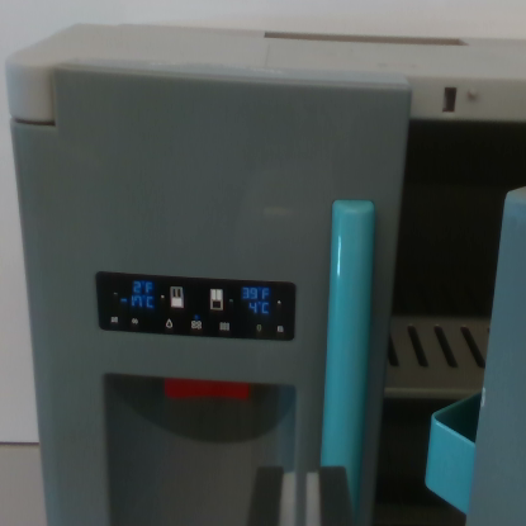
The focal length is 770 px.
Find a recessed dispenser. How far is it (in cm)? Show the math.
Position in the image: (199, 437)
Edge pixels: (107, 449), (293, 449)
Apparent size = 293 - 107 = 186 px
Real size ~ 8.8 cm
Distance = focal length * real size / apparent size = 770 * 8.8 / 186 = 36.4 cm
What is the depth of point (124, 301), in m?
0.332
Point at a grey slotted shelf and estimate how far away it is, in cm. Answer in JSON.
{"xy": [436, 355], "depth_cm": 45.9}
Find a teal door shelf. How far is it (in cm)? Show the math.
Position in the image: (455, 456)
Edge pixels: (446, 502), (456, 402)
Apparent size = sqrt((456 - 446)**2 + (502 - 402)**2) = 100 px
Real size ~ 4.3 cm
Distance = focal length * real size / apparent size = 770 * 4.3 / 100 = 33.1 cm
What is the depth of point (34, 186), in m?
0.315
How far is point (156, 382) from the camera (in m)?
0.371
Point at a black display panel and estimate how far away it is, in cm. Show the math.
Position in the image: (195, 306)
Edge pixels: (97, 301), (294, 312)
Apparent size = sqrt((294 - 97)**2 + (312 - 301)**2) = 197 px
Real size ~ 8.4 cm
Distance = focal length * real size / apparent size = 770 * 8.4 / 197 = 32.8 cm
